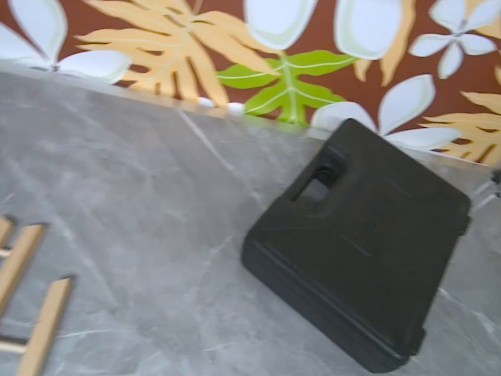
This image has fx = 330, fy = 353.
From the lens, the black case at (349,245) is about 33.8 cm away.
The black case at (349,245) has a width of 18.5 cm.
